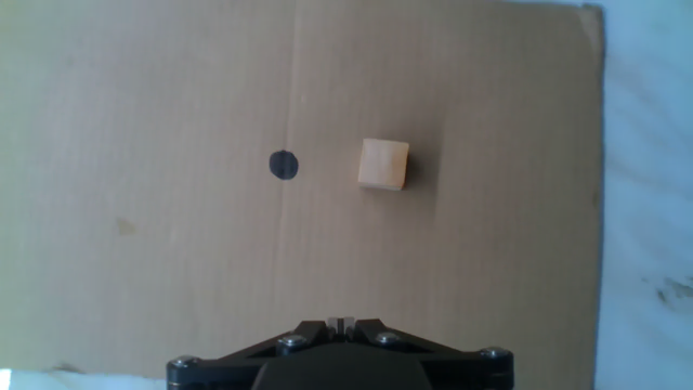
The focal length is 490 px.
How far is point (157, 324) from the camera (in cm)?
33.9
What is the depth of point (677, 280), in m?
0.343
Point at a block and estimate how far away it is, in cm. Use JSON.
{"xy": [382, 165], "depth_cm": 32.2}
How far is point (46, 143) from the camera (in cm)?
35.1
